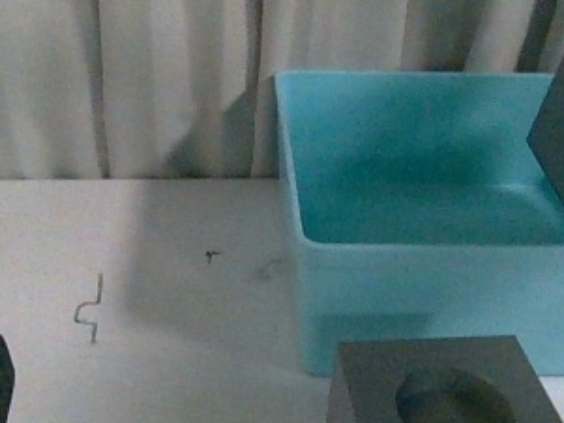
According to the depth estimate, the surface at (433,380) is 349 mm from the camera.
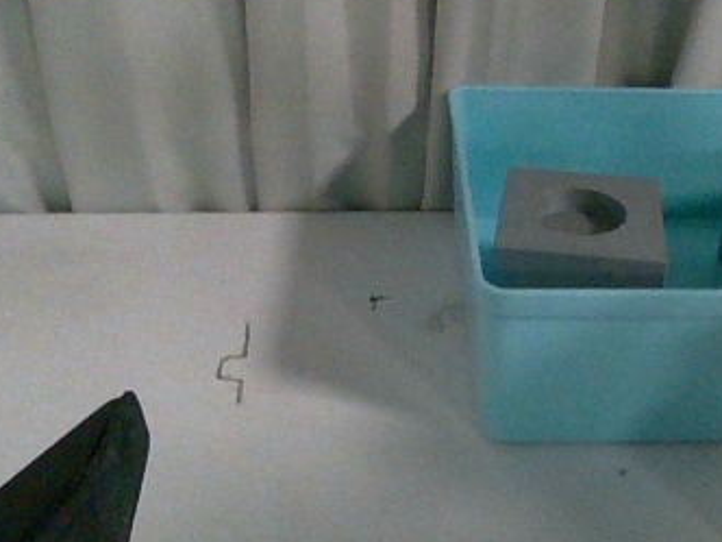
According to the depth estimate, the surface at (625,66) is 584 mm from the camera.
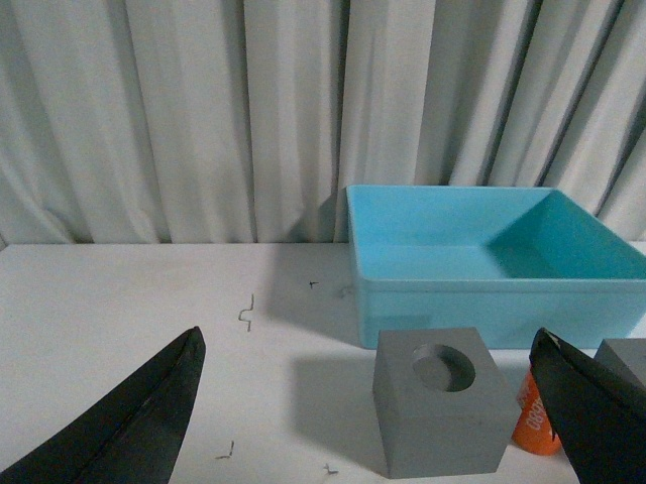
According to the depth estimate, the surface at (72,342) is 450 mm from the camera.
